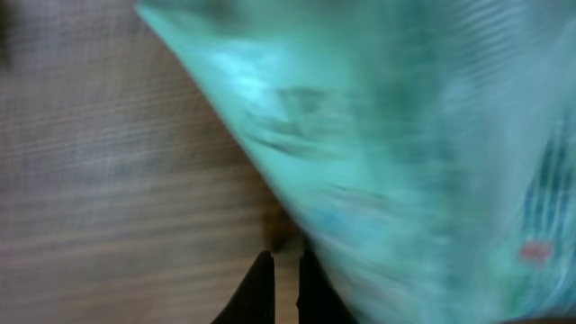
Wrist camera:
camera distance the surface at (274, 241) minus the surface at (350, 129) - 2 centimeters.
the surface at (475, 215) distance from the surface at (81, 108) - 11 centimeters.
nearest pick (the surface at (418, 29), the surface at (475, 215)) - The surface at (418, 29).
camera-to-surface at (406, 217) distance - 8 centimeters.
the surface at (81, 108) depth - 6 centimeters.
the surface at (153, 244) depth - 9 centimeters.
